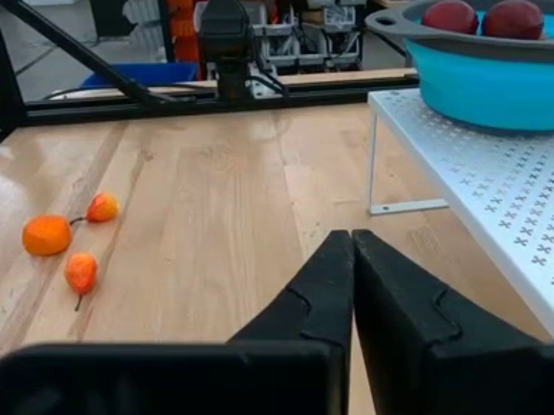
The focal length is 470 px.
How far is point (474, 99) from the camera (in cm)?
34.3
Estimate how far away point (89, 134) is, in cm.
72.5
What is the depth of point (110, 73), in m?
0.752
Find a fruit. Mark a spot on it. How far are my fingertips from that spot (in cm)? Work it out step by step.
Where the fingertips would meet: at (348, 249), depth ≈ 10.9 cm
Fruit: at (511, 22), depth ≈ 37.0 cm
Ahead = object depth - fingertip depth = 37.0 - 10.9 = 26.1 cm
Right of the fingertips ≈ 15.6 cm
Down from the fingertips ≈ -13.8 cm
Total distance = √(ahead² + right² + down²) = √(26.1² + 15.6² + (-13.8)²) = 33.4 cm
